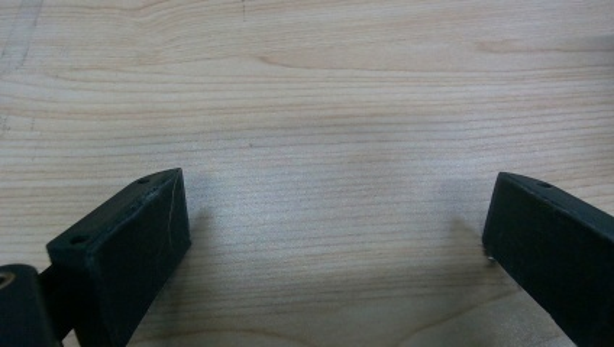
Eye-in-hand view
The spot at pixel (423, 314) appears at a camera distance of 0.088 m.
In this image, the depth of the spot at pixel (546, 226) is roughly 0.061 m.
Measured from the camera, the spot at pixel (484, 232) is 0.092 m away.
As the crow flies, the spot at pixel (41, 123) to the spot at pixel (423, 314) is 0.144 m.
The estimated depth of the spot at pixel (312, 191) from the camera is 0.103 m.
